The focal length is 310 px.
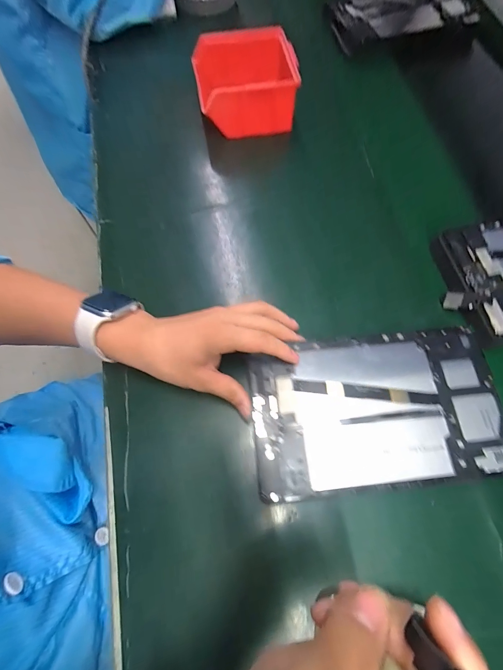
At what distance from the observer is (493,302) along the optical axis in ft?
1.116

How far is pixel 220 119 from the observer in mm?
477

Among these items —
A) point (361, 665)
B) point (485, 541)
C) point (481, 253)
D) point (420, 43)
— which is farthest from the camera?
point (420, 43)

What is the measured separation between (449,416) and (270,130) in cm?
46.7

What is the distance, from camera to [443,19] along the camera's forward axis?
602mm

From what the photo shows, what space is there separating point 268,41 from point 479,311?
1.555ft

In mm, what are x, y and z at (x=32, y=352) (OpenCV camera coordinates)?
(-789, 81, 1153)

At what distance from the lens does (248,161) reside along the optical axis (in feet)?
1.613

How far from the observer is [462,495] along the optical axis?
27.4 cm

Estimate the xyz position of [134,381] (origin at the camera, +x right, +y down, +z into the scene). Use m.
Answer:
(-0.124, 0.055, 0.334)

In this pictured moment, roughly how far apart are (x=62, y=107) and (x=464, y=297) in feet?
2.699

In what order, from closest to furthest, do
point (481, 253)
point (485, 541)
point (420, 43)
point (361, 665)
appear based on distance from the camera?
point (361, 665) → point (485, 541) → point (481, 253) → point (420, 43)

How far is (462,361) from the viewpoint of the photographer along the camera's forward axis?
30.1 centimetres

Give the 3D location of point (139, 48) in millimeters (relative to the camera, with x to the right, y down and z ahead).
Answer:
(-202, -518, 653)

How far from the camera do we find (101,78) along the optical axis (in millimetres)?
596

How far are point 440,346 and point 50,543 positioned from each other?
45.3 centimetres

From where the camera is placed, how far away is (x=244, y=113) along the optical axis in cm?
47.2

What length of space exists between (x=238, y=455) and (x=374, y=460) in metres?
0.133

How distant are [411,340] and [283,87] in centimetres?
36.6

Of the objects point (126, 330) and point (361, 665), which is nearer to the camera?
point (361, 665)

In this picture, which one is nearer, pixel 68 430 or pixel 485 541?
pixel 485 541

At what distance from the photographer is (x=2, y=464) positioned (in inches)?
12.11
